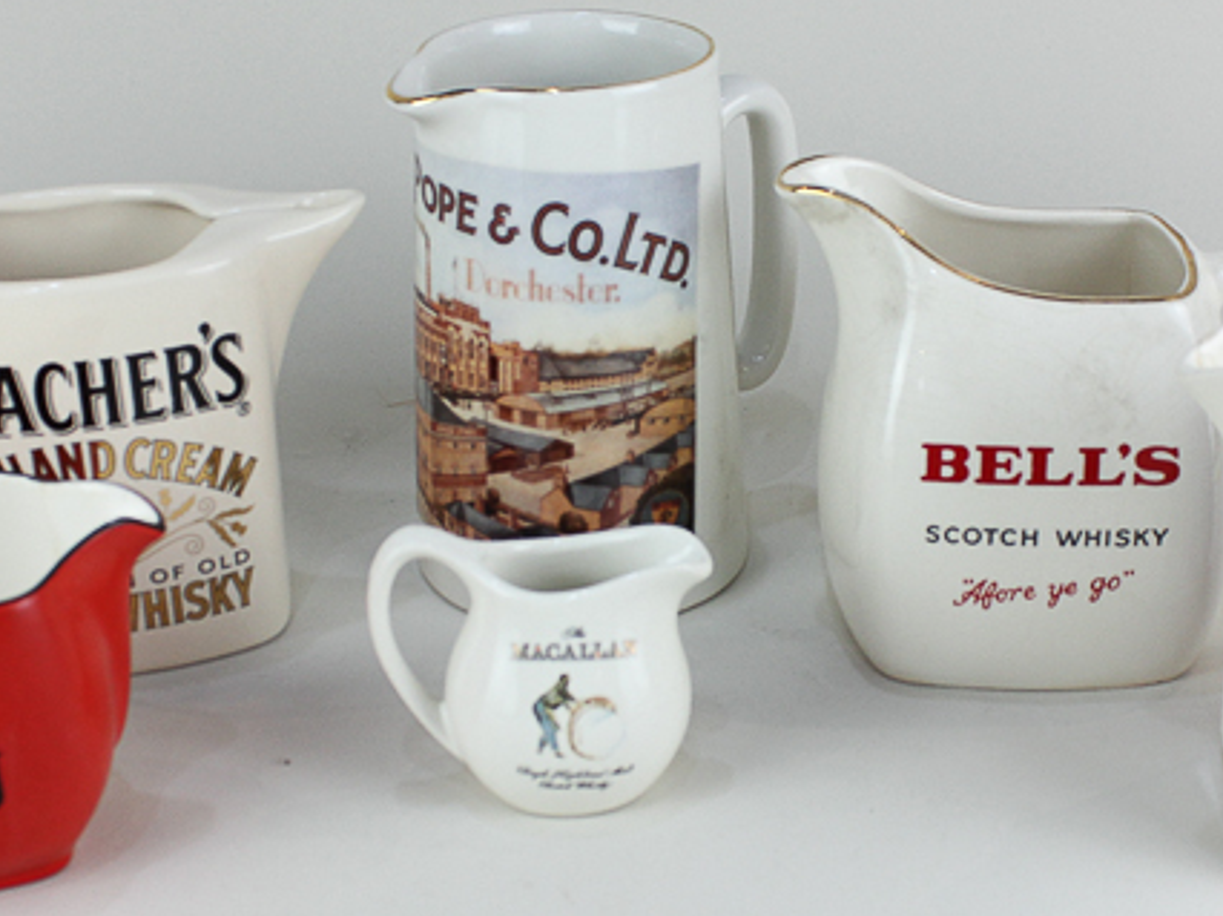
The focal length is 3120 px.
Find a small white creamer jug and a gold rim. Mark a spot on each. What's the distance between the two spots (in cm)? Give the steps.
Small white creamer jug: pixel (555, 661), depth ≈ 79.8 cm
Gold rim: pixel (997, 285), depth ≈ 84.3 cm
Gap in the image plane ≈ 15.3 cm
Depth gap = 84.3 - 79.8 = 4.5 cm
Total distance = sqrt(gap in the image plane^2 + depth gap^2) = sqrt(15.3^2 + 4.5^2) = 15.9 cm
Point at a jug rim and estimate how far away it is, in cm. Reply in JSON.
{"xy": [185, 199], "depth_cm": 91.4}
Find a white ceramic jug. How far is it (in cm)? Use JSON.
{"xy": [84, 371], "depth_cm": 85.7}
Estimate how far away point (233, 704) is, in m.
0.886
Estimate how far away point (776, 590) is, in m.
0.951
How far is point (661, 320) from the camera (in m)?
0.892
